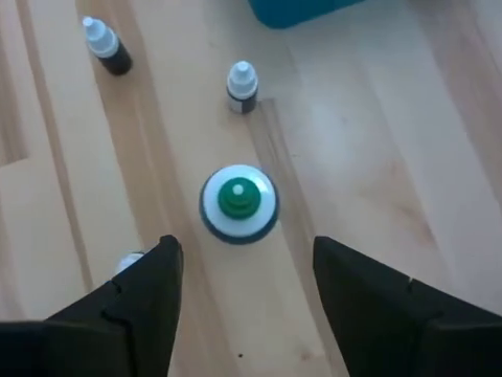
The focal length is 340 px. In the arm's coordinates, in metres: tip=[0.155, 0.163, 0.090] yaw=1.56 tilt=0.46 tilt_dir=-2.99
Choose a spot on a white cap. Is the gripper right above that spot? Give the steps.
White cap: pixel (100, 36)
Where the gripper would land: (248, 245)
Offset right in the image ≈ -0.085 m
Offset up in the image ≈ 0.118 m
Image right, in the arm's axes = (cos(yaw), sin(yaw)) = (cos(1.56), sin(1.56)) = (0.011, 1.000)
Image up, in the arm's axes = (-sin(yaw), cos(yaw)) = (-1.000, 0.011)
Move = offset right × image right + offset up × image up = -0.085 × (0.011, 1.000) + 0.118 × (-1.000, 0.011) = (-0.119, -0.084) m
New position = tip + move = (0.155, 0.163) + (-0.119, -0.084) = (0.036, 0.079) m
Distance to move = √((-0.119)² + (-0.084)²) = 0.146 m
Lined up (within 0.02 m)? 0.146 ≥ 0.02, so no
